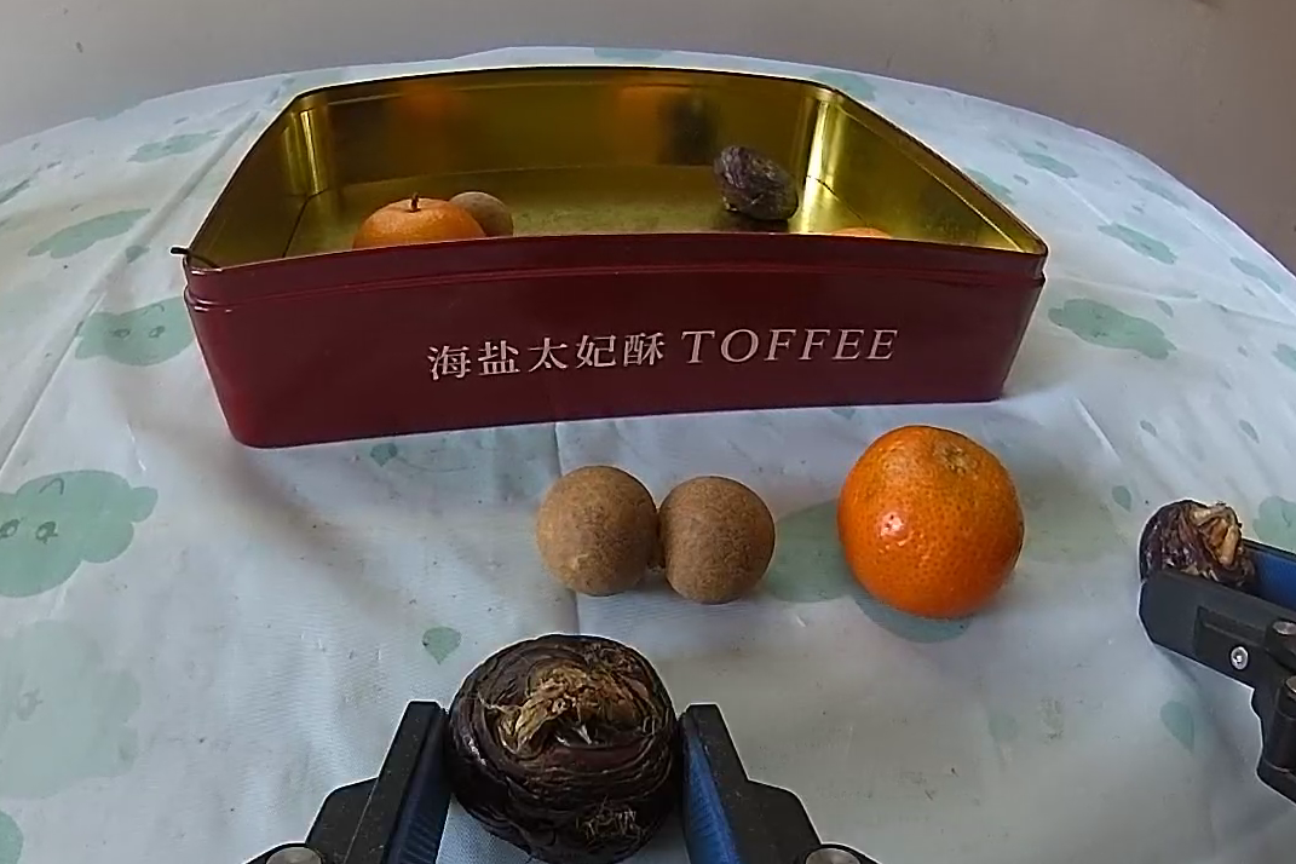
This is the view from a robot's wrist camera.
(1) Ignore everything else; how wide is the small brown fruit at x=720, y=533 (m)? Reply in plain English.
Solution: The small brown fruit at x=720, y=533: about 0.023 meters.
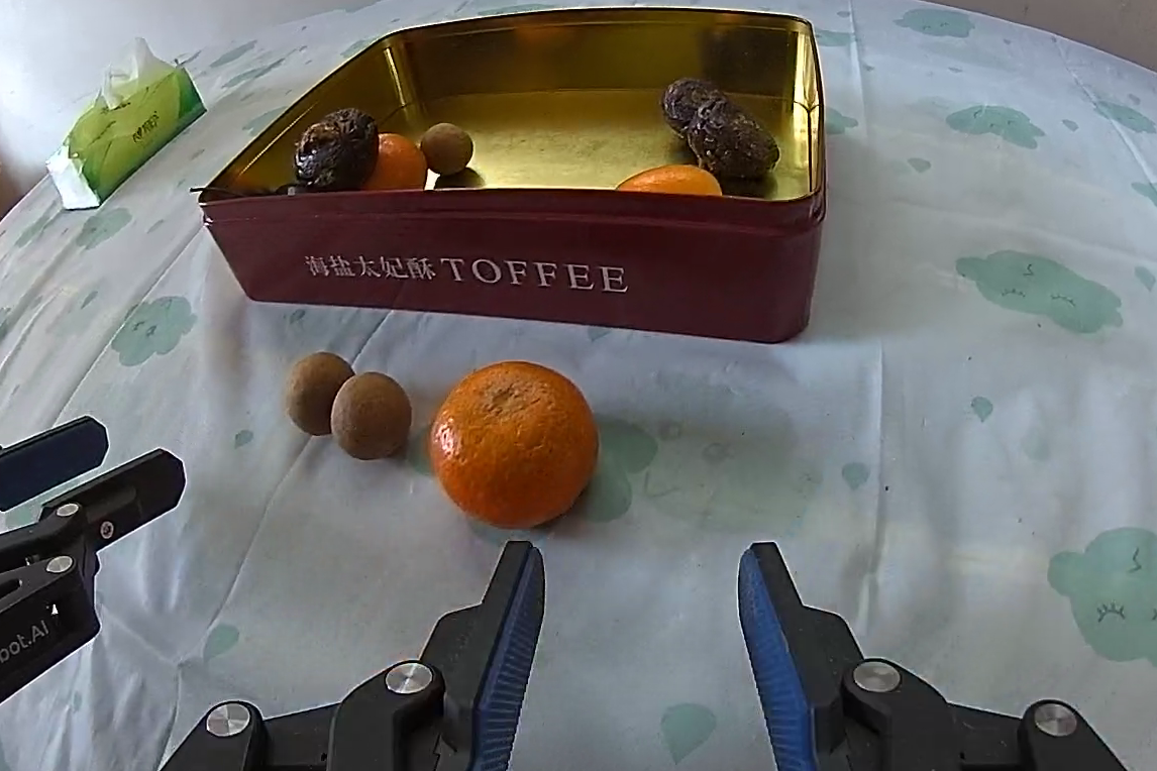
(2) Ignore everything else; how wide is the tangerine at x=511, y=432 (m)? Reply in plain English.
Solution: The tangerine at x=511, y=432: about 0.040 meters.
